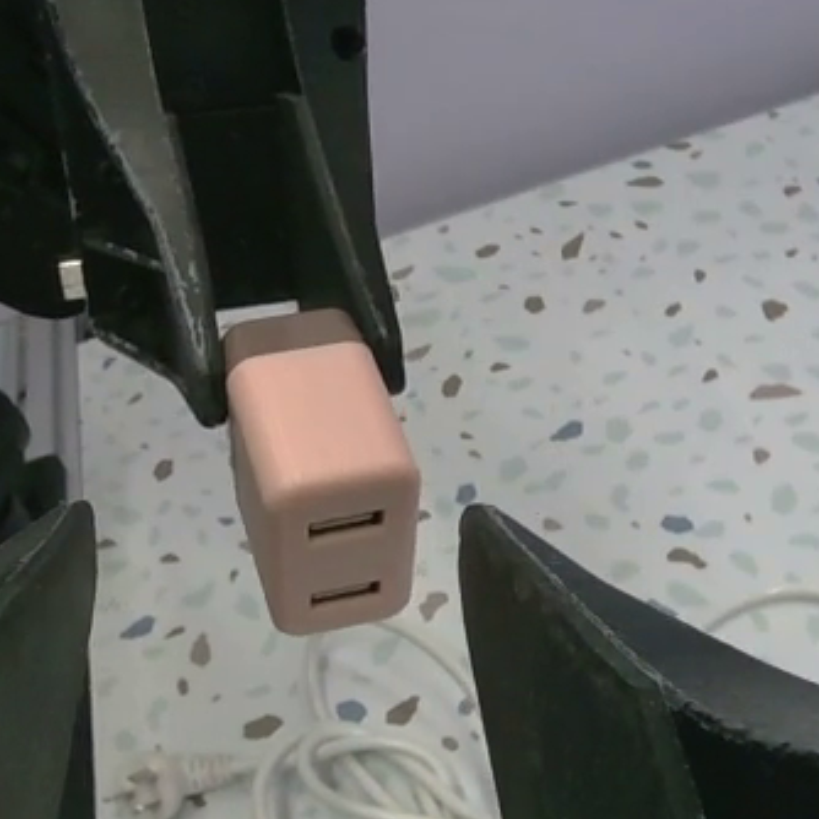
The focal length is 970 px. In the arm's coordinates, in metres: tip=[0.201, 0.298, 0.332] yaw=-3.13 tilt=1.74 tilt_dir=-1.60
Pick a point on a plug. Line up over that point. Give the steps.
Plug: at (327, 481)
Going straight down, the gripper lands at: (275, 527)
Error right in the image ≈ 0.010 m
Error up in the image ≈ 0.002 m
Image right, in the arm's axes = (cos(yaw), sin(yaw)) = (cos(-3.13), sin(-3.13)) = (-1.000, -0.012)
Image up, in the arm's axes = (-sin(yaw), cos(yaw)) = (0.012, -1.000)
Move = error right × image right + error up × image up = 0.010 × (-1.000, -0.012) + 0.002 × (0.012, -1.000) = (-0.010, -0.002) m
New position = tip + move = (0.201, 0.298) + (-0.010, -0.002) = (0.191, 0.296) m
Distance to move = √((-0.010)² + (-0.002)²) = 0.010 m
Already lined up (within 0.02 m)? 0.010 < 0.02, so yes
